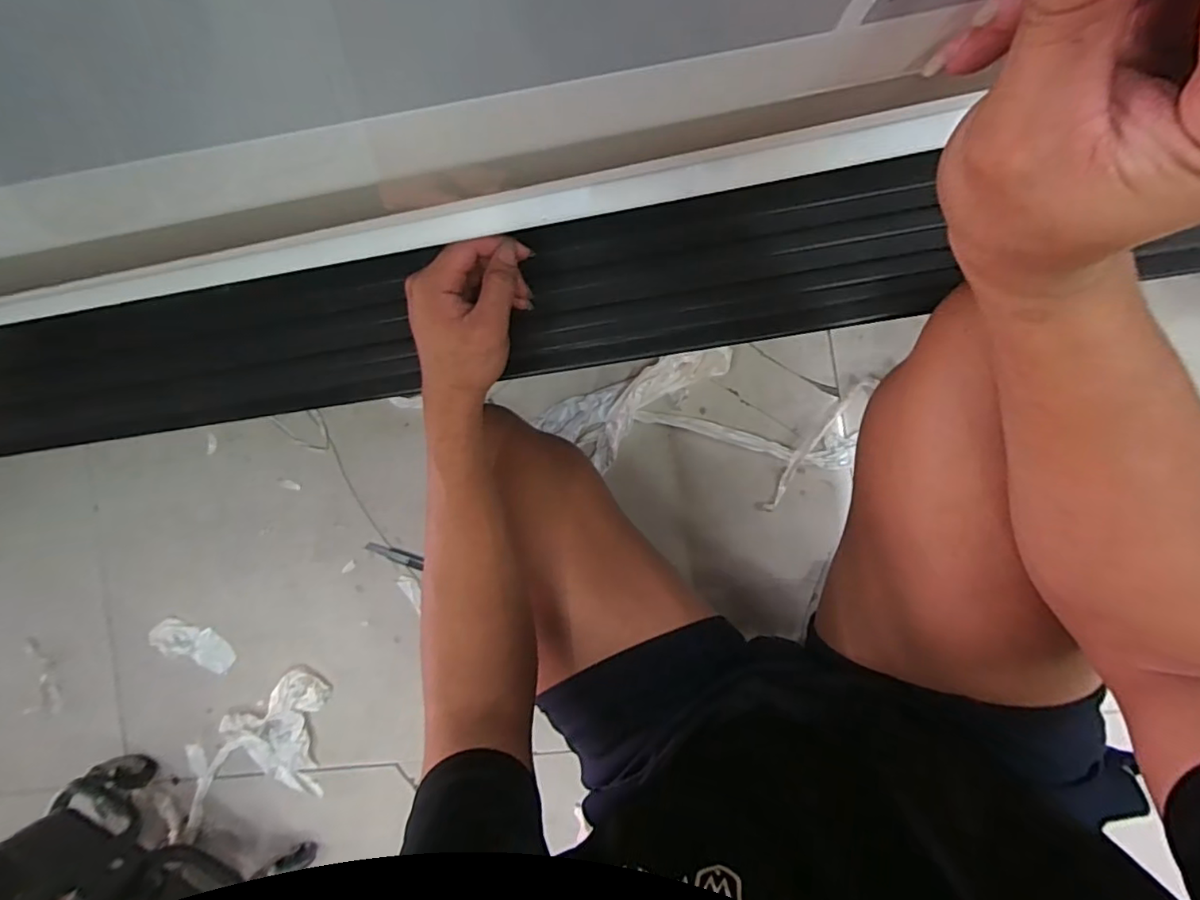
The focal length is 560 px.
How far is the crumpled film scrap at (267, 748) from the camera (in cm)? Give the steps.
Edges: (315, 670), (186, 841)
Real size ≈ 35.0 cm
Size in pixels = √((315 − 186)² + (841 − 670)²) = 214 px
Distance = focal length × real size / size in pixels = 560 × 35.0 / 214 = 91.6 cm
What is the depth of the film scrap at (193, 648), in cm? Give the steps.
Edges: (151, 629), (235, 660)
Real size ≈ 15.2 cm
Size in pixels = √((235 − 151)² + (660 − 629)²) = 90 px
Distance = focal length × real size / size in pixels = 560 × 15.2 / 90 = 94.6 cm
